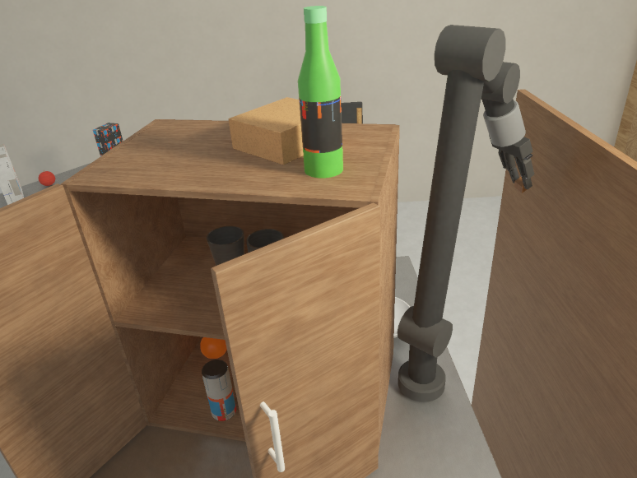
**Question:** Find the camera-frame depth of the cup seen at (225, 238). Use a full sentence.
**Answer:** From the lens, the cup seen at (225, 238) is about 106.3 cm away.

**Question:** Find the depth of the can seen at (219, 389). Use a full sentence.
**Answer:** From the lens, the can seen at (219, 389) is about 104.0 cm away.

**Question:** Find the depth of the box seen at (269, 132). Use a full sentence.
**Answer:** From the lens, the box seen at (269, 132) is about 81.2 cm away.

